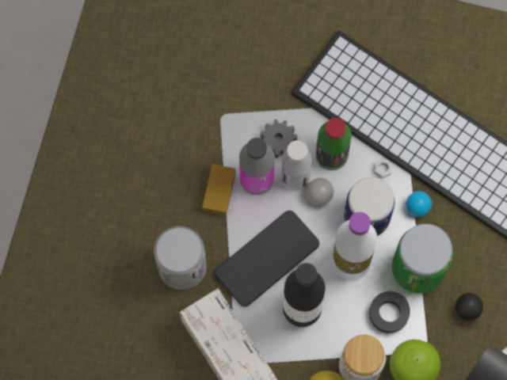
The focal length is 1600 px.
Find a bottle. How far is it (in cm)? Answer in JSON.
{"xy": [257, 167], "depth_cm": 236.9}
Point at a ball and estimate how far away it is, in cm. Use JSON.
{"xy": [320, 191], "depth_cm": 244.7}
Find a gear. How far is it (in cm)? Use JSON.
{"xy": [279, 132], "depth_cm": 249.8}
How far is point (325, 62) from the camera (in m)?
2.54
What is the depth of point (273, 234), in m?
2.46
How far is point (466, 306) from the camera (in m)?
2.40
